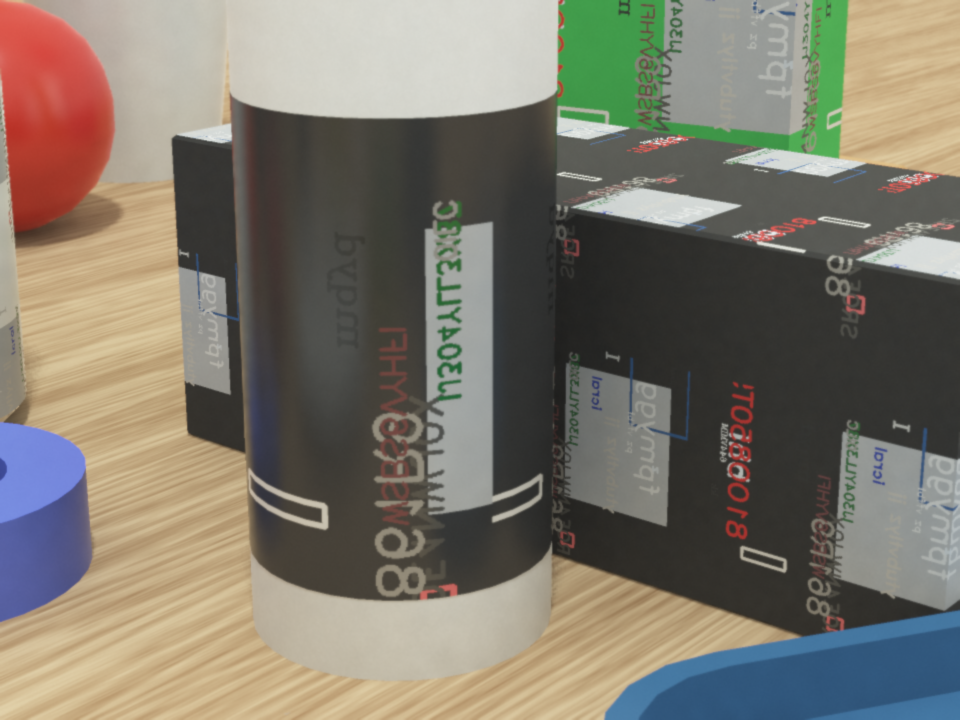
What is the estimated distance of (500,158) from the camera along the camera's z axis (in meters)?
0.293

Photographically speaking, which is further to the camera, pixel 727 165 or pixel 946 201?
pixel 727 165

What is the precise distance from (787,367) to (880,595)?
42 millimetres

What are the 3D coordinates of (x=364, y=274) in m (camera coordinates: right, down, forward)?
(-0.018, -0.014, 0.292)

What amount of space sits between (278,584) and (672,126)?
0.204 m

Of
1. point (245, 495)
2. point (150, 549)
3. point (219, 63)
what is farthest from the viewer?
point (219, 63)

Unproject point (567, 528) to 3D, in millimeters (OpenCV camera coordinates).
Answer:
(17, 33, 359)

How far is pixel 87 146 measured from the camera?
58.6 cm

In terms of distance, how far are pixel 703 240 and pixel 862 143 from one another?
1.454ft

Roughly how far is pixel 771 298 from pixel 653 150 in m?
0.081

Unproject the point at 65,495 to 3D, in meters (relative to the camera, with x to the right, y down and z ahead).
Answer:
(-0.077, 0.025, 0.344)

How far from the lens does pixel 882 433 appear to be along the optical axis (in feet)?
1.013

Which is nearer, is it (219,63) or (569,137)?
(569,137)

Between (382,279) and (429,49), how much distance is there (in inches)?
1.45

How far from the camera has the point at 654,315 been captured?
333 millimetres

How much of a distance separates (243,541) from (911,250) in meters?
0.145

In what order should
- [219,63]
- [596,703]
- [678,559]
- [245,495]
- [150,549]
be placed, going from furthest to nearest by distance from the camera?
1. [219,63]
2. [245,495]
3. [150,549]
4. [678,559]
5. [596,703]

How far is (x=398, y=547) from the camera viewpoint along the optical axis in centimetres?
30.7

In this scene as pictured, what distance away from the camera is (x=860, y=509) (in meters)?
0.315

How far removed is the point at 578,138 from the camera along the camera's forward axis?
40.1 cm

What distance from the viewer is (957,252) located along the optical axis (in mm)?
309

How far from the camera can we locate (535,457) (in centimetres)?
31.7
